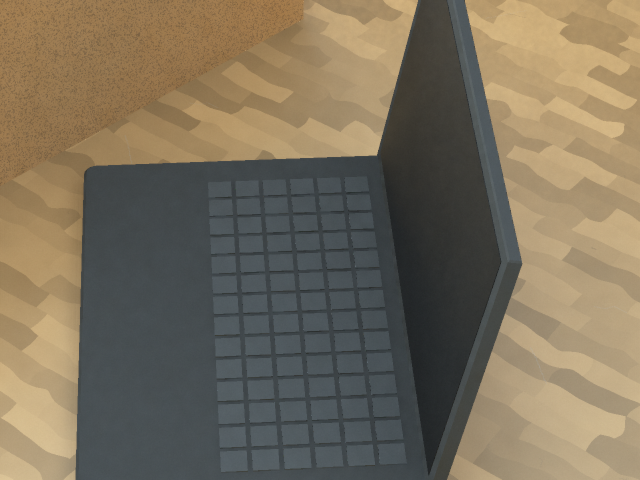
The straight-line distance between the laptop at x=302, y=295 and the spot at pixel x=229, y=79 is 25cm.
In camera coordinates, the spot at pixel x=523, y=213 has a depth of 133cm.
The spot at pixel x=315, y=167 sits 134cm from the camera.
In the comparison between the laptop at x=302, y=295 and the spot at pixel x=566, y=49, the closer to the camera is the laptop at x=302, y=295.
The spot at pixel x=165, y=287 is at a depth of 125cm.
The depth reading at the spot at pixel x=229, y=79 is 143cm.
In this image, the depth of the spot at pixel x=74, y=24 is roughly 131cm.
